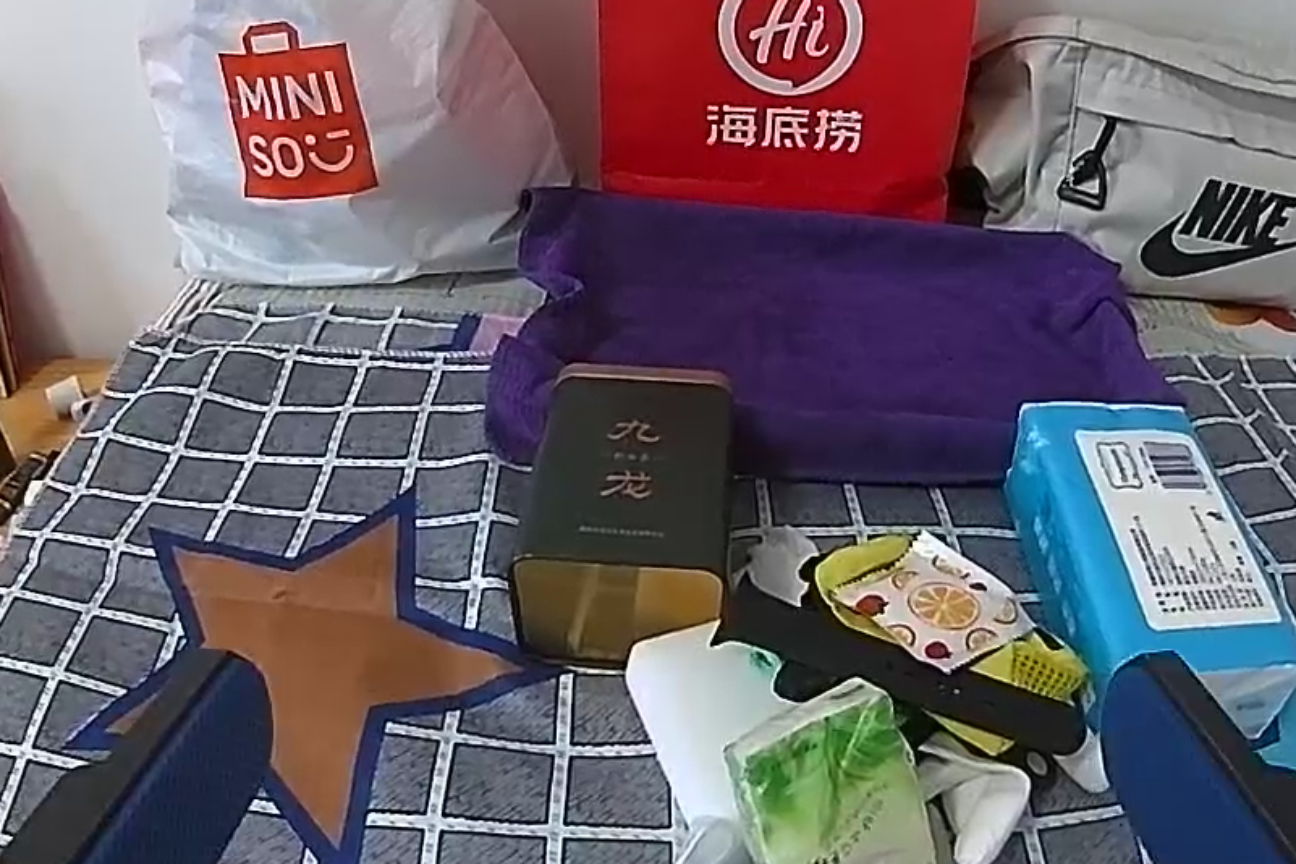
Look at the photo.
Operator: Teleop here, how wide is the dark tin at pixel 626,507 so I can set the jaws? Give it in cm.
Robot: I'd say 7.8 centimetres.
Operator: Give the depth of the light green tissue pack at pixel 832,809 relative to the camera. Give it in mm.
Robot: The depth is 279 millimetres.
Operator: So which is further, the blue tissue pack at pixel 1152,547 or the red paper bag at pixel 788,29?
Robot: Farther: the red paper bag
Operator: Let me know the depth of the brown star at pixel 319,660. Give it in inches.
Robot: 14.6 inches from the camera.
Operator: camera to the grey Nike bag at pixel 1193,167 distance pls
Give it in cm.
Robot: Close to 58.7 centimetres.
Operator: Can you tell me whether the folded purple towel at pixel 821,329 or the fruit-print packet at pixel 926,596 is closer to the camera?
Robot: The fruit-print packet is closest.
